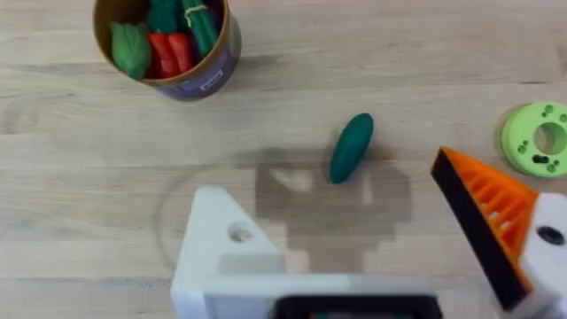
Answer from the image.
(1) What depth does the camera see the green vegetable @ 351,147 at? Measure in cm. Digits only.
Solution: 37.5
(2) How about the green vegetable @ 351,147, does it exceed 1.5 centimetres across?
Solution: yes
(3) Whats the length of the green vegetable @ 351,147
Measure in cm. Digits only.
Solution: 9.1
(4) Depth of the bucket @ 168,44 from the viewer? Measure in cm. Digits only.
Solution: 35.2
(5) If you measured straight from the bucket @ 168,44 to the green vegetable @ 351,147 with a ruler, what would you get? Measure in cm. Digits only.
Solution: 23.4
